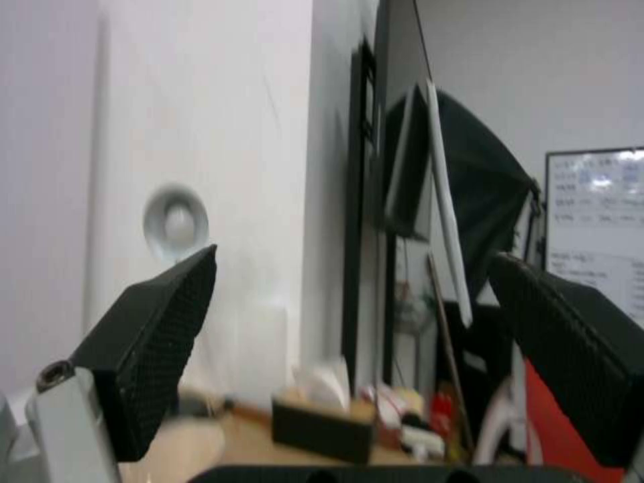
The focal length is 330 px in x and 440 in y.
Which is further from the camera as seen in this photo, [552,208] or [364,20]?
[552,208]

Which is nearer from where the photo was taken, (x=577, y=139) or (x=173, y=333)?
(x=173, y=333)

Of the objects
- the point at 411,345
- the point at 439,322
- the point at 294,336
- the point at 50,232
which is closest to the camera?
the point at 294,336

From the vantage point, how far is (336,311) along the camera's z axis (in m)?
1.020

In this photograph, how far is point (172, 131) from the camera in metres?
1.035

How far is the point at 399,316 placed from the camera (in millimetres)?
1771

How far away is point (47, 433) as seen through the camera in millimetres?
58

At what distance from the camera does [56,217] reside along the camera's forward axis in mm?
1071

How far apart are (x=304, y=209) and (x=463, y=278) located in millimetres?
620

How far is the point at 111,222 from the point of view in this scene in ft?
3.784

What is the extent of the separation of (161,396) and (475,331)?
268.2 centimetres

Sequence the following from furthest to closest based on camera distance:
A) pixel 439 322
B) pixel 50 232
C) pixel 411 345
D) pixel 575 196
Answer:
pixel 439 322 → pixel 575 196 → pixel 411 345 → pixel 50 232

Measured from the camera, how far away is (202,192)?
0.984 meters

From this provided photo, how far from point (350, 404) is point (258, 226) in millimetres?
423

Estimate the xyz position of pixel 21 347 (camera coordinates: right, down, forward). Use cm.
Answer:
(-95.4, 24.8, 101.9)

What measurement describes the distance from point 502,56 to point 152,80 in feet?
7.755

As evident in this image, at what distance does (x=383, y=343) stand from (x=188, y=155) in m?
0.898

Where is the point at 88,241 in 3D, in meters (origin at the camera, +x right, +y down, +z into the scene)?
(-0.874, -0.003, 1.200)

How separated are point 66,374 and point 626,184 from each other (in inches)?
103.47

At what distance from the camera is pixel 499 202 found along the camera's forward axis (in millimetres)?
1192

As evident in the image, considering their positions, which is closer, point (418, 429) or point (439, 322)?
point (418, 429)

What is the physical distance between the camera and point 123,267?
1123mm

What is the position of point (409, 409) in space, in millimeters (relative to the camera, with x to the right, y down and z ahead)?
(320, 467, 1215)
